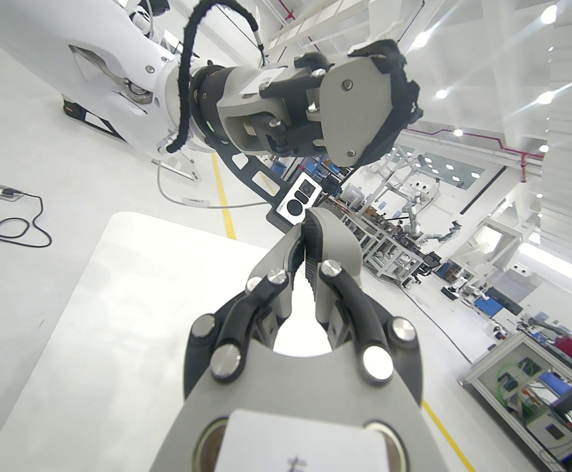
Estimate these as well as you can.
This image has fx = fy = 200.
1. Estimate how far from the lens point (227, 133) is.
0.148 m.
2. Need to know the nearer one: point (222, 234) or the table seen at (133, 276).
The table seen at (133, 276).
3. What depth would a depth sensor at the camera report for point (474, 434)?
1.763 m.
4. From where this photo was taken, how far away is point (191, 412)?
0.049 m.
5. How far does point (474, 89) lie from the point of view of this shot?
4.881 m.
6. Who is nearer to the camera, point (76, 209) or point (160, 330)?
Point (160, 330).
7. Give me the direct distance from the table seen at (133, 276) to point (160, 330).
0.123 m.
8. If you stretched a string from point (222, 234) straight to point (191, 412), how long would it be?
2.078 m.
